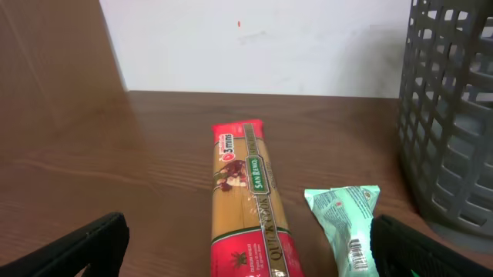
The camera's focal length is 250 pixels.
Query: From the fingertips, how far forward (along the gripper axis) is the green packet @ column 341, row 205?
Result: 133 millimeters along the approach axis.
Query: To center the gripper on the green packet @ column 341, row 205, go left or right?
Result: Confirmed: right.
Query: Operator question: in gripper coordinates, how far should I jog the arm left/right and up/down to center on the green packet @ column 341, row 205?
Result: It's 98 millimeters right and 105 millimeters down in the gripper's frame.
